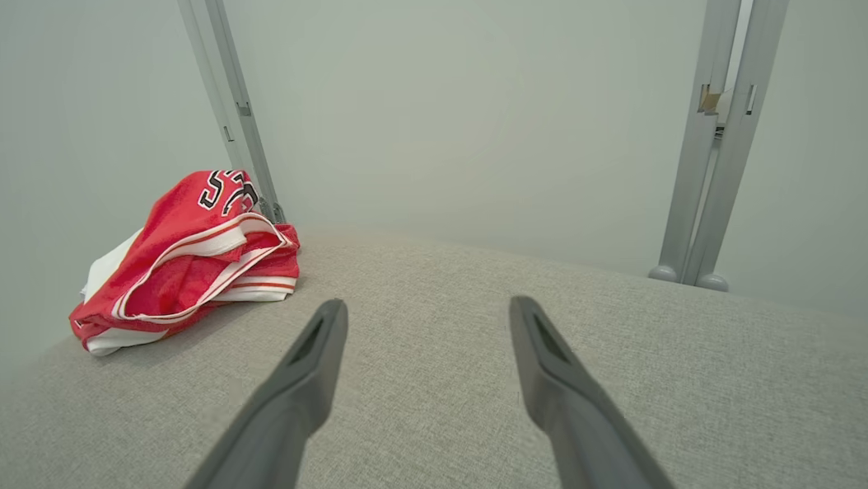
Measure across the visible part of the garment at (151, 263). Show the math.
Real size: about 18.9 cm
Edge pixels: (85, 285), (273, 225)
Size in pixels = sqrt((273 - 85)^2 + (285 - 225)^2) = 197 px
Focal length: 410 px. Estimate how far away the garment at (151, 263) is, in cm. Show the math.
Depth = focal length * real size / size in pixels = 410 * 18.9 / 197 = 39.3 cm
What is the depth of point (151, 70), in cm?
80.4
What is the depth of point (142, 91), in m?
0.797
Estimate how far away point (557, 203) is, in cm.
69.1
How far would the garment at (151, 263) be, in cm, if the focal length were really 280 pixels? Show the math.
Depth = focal length * real size / size in pixels = 280 * 18.9 / 197 = 26.9 cm
